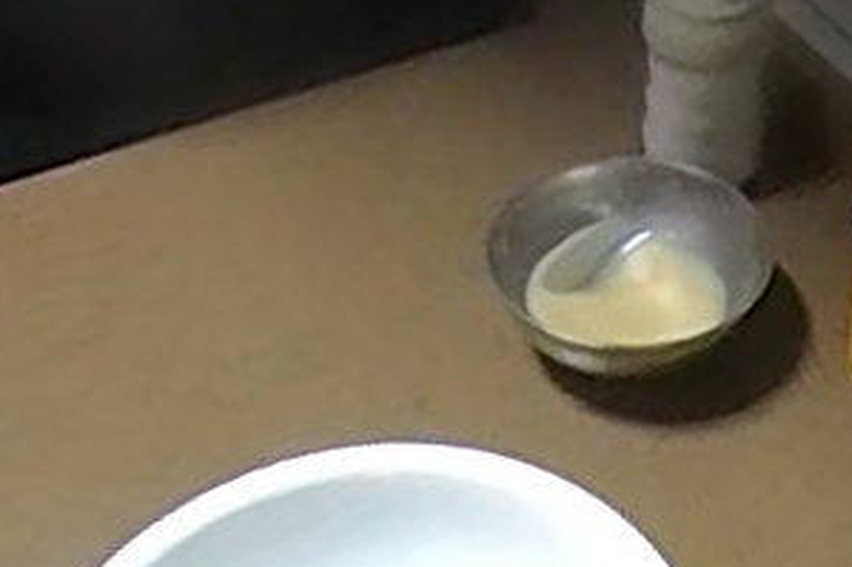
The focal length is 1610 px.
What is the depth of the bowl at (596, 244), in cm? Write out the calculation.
Edges: (486, 263), (773, 263)
Physical size ≈ 13.9 cm
Size in the image = 773 - 486 = 287 px
Distance = focal length × physical size / size in the image = 1610 × 13.9 / 287 = 78.0 cm
